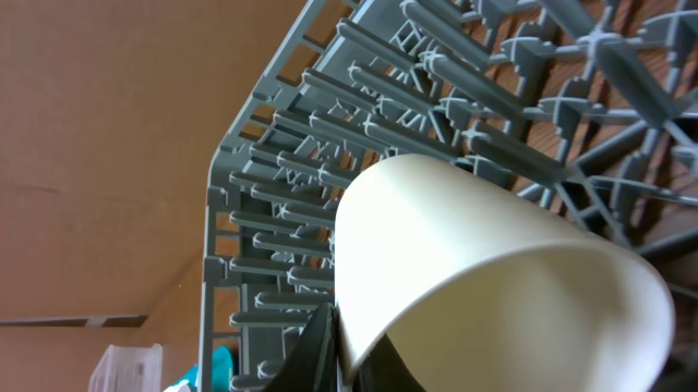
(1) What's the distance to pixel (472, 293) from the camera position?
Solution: 12.7 centimetres
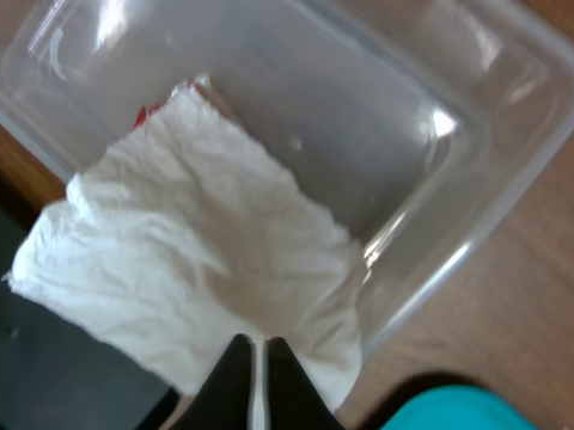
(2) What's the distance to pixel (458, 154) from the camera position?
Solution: 26.7 centimetres
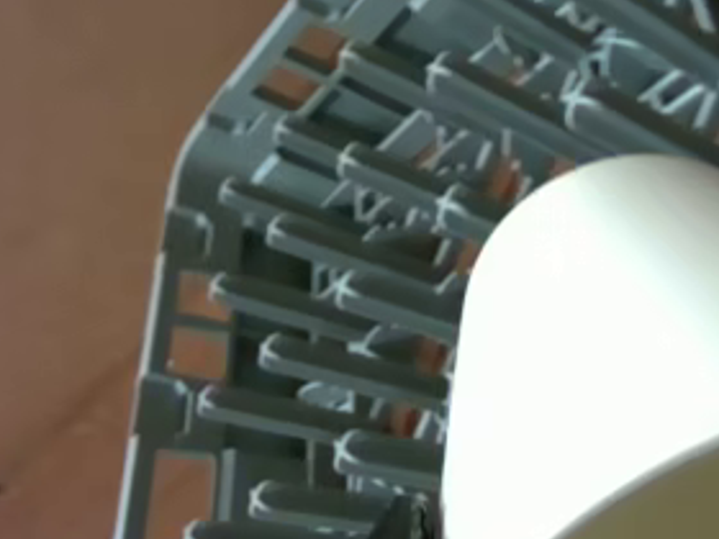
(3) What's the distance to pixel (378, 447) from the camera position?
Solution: 24.6 centimetres
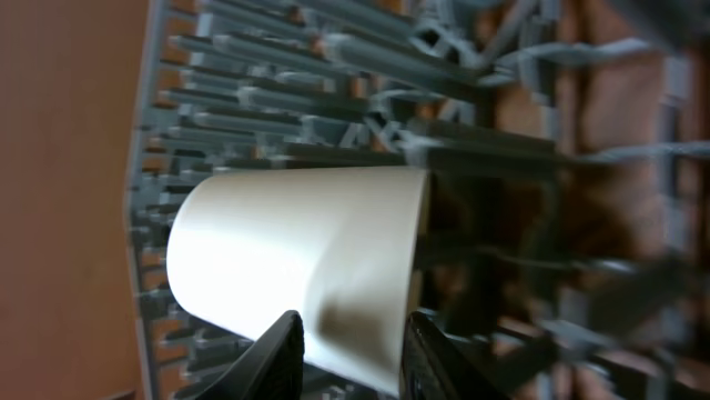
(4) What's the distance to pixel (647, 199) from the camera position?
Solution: 12.1 centimetres
